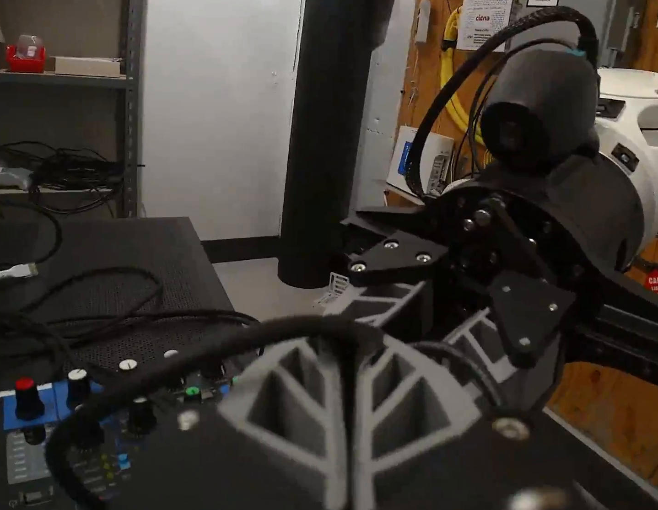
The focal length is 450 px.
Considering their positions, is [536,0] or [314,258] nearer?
[536,0]

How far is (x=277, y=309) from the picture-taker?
5.587 ft

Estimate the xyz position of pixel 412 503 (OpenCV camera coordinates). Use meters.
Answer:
(0.012, 0.036, 0.063)

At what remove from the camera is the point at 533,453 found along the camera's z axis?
2.74 inches

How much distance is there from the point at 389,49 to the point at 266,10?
514 millimetres

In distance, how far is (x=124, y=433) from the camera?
217mm

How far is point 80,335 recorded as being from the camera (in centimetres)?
32.8

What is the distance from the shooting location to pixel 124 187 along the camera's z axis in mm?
1430

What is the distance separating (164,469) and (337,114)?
1.695 meters

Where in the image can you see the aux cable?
[159, 366]

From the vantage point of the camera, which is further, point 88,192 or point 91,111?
point 91,111

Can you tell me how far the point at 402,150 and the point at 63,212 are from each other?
1.081 meters

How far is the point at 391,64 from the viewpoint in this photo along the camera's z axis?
5.109ft

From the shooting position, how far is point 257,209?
6.415 feet

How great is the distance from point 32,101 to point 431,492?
1.766 meters

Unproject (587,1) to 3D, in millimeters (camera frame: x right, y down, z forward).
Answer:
(492, -478, 737)

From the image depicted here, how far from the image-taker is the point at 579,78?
0.540ft

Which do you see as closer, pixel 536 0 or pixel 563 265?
pixel 563 265
